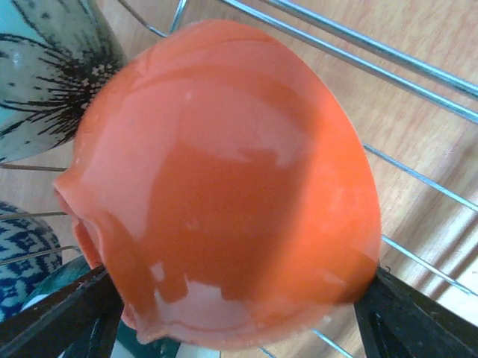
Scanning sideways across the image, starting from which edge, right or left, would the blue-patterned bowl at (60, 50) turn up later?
right
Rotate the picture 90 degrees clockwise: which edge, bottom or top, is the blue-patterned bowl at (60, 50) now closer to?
top
